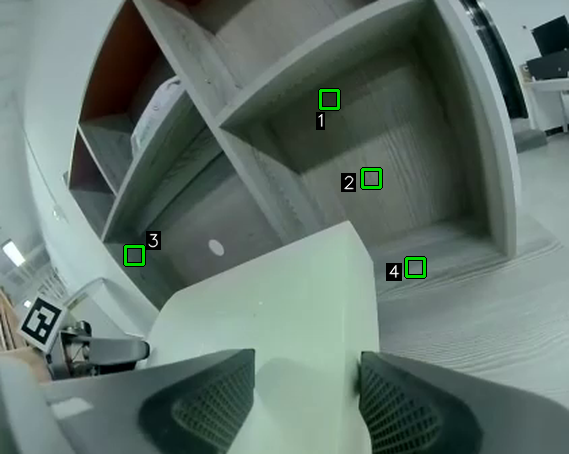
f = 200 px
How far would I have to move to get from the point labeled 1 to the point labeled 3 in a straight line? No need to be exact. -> 72 cm
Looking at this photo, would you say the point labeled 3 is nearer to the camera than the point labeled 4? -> no
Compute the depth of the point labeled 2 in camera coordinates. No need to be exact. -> 31 cm
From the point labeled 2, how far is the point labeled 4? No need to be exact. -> 15 cm
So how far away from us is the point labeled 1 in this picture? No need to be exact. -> 28 cm
